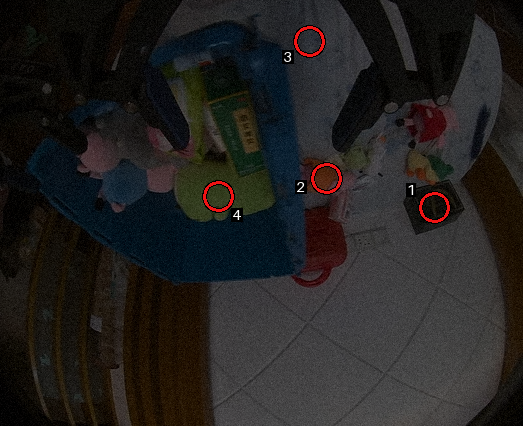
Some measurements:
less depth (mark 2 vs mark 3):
mark 3
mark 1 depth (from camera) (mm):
624
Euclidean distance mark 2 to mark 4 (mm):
319
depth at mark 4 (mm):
378
